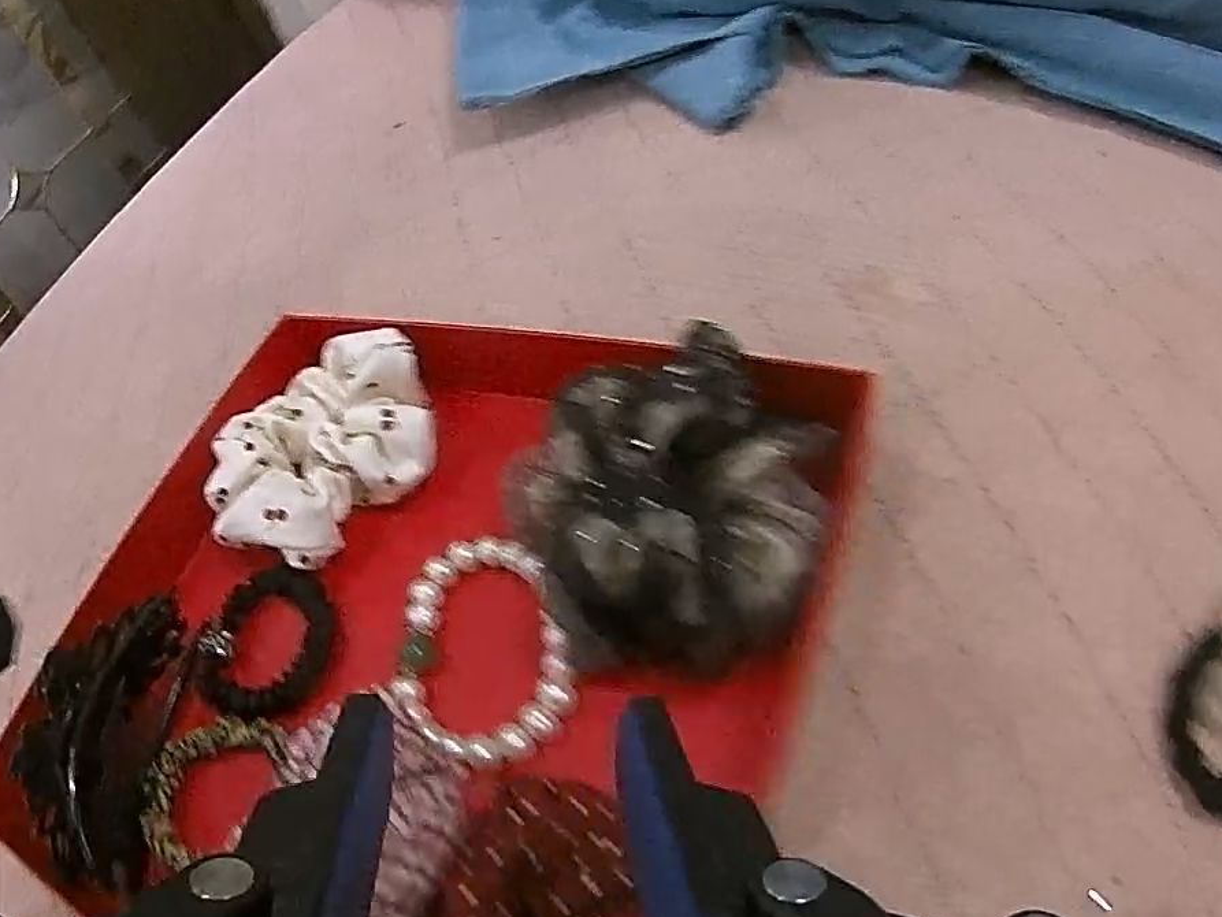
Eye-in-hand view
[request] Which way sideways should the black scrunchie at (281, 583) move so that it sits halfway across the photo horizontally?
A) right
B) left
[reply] A) right
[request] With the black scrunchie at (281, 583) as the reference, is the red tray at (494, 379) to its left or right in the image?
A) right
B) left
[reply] A) right
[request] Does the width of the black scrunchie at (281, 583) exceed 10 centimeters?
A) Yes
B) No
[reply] B) No
